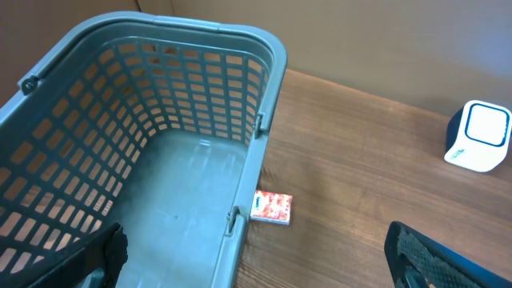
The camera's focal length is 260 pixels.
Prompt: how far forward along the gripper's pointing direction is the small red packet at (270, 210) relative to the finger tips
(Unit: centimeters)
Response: 30.0

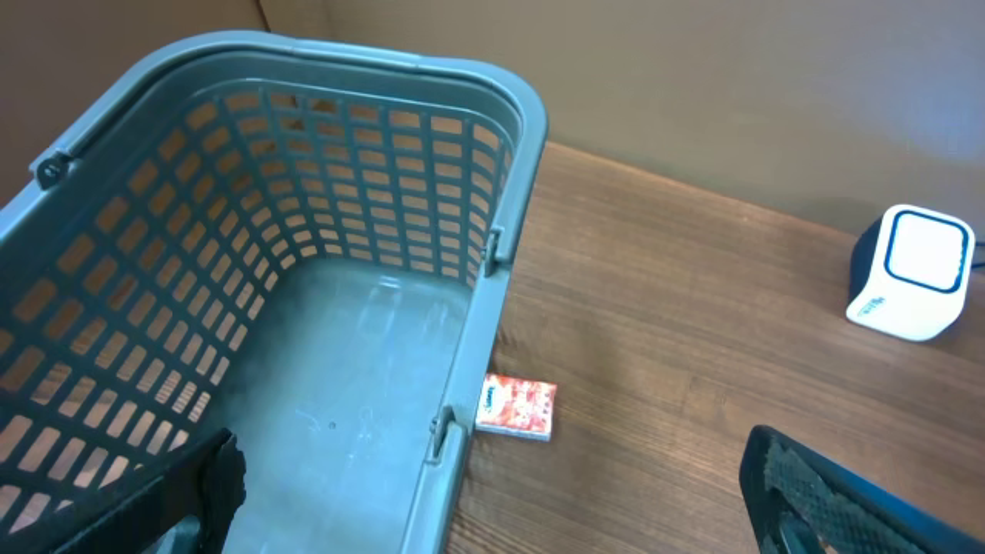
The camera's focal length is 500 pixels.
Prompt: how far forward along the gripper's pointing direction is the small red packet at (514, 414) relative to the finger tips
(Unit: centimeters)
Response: 29.7

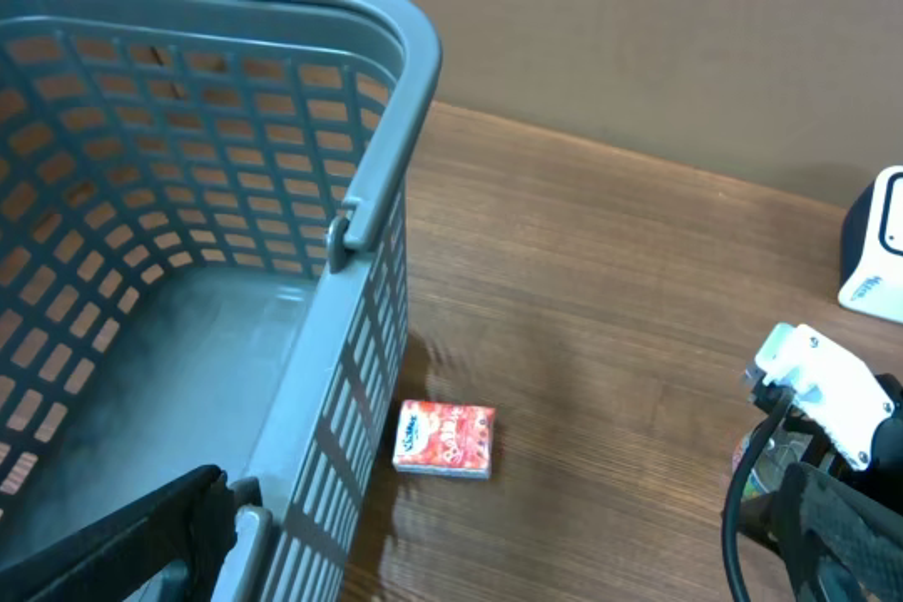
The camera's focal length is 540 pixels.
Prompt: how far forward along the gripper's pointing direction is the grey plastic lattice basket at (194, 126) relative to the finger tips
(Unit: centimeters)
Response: 31.3

